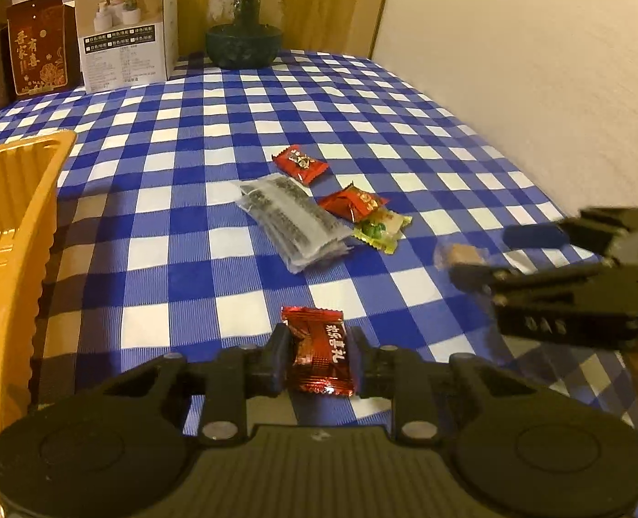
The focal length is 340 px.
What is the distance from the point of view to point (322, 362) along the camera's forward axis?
0.140 m

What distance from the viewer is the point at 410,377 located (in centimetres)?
8.3

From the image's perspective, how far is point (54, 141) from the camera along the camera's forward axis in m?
0.176

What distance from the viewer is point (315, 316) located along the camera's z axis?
160 millimetres

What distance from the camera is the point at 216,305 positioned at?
0.182 meters

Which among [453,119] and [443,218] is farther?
[453,119]

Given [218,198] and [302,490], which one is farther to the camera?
[218,198]

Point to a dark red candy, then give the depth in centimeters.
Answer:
[323, 358], 14.2 centimeters

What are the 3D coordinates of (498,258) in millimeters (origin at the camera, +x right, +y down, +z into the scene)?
(143, 0, 245)

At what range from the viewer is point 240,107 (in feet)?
1.205

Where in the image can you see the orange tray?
(18, 199)

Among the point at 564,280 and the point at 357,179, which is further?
the point at 357,179

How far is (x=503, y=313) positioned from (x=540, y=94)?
33.3 centimetres

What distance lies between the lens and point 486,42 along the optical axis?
36.1 cm

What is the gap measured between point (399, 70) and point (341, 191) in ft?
1.498

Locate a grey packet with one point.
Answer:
(292, 217)

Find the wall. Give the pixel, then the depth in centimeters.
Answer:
(533, 75), 31.1 centimeters

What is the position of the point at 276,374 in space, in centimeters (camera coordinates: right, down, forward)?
(-1.3, 3.4, 9.7)

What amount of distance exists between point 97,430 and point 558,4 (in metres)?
0.498

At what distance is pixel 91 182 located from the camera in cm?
24.0

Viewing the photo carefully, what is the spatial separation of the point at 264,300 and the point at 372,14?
0.646 metres

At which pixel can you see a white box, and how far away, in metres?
(129, 29), 0.329 metres

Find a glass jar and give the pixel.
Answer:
(241,16)
